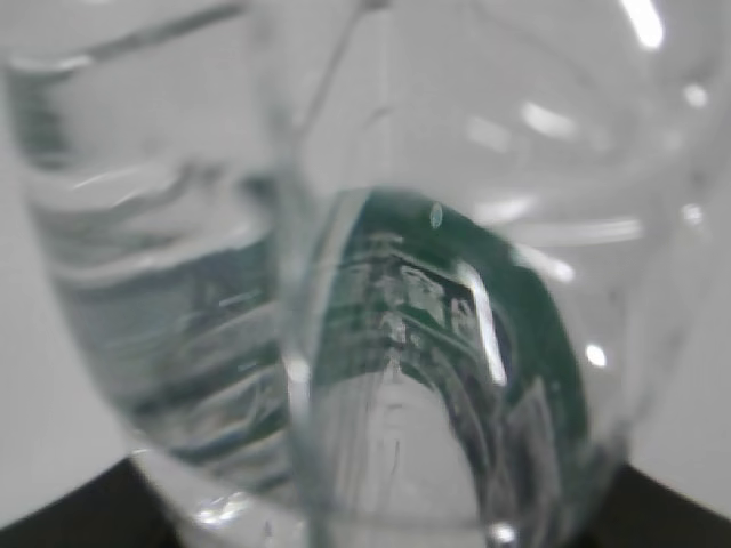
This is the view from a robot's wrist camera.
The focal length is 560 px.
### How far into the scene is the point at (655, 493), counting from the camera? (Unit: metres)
0.069 metres

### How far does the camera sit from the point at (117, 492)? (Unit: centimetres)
7.0 centimetres

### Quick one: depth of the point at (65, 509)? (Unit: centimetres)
6.6 centimetres

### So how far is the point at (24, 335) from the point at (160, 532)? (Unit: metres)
0.231 metres

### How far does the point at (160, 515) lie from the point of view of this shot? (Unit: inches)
2.5 inches

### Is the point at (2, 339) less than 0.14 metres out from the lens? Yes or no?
No

